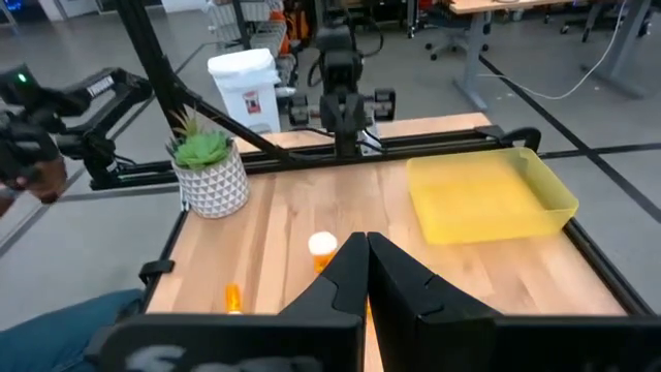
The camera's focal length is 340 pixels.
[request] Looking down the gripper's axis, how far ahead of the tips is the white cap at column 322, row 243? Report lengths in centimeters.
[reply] 37.2
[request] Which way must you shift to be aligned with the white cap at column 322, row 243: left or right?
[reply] left
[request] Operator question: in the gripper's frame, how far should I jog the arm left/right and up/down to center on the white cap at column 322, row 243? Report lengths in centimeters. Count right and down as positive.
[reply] [-2.5, 21.4]
